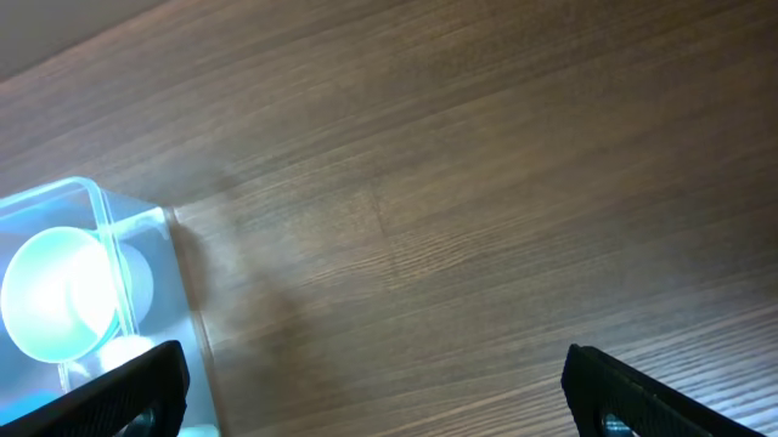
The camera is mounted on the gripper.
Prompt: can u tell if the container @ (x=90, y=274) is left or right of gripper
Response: Left

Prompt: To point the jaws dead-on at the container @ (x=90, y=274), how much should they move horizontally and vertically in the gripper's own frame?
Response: Left: 29.5cm, then down: 14.3cm

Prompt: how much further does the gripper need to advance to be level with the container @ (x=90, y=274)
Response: About 25.5cm

